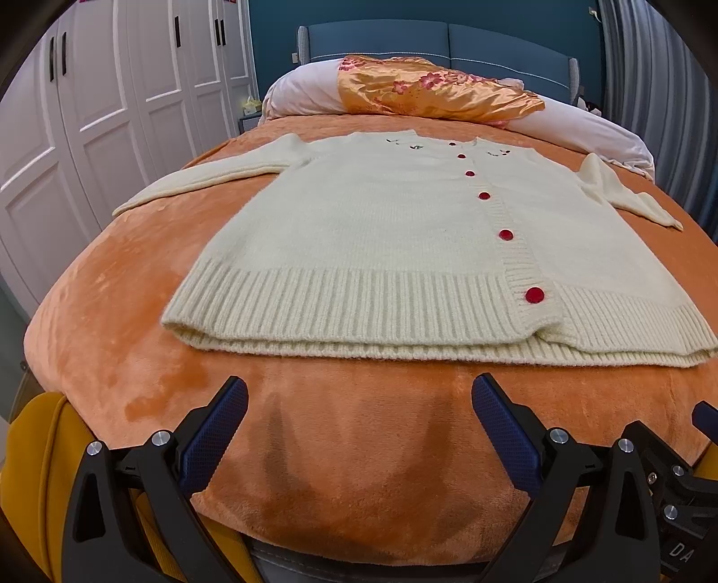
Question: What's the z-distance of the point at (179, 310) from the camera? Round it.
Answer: 6in

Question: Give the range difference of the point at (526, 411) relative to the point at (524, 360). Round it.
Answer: -2in

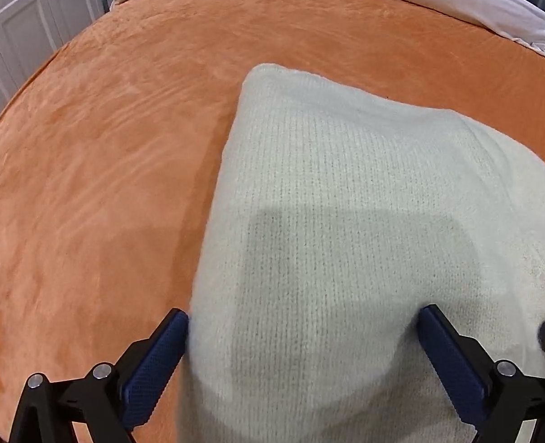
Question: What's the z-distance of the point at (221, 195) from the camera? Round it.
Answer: 5in

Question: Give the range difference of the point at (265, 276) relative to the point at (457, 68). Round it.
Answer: -8in

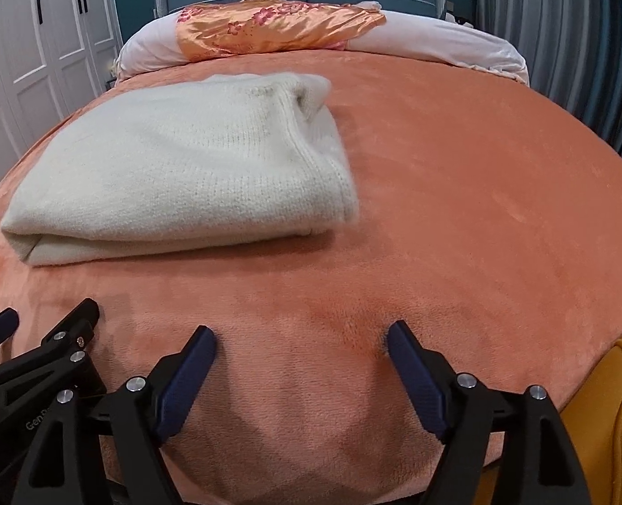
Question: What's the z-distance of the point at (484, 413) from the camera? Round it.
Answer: 2in

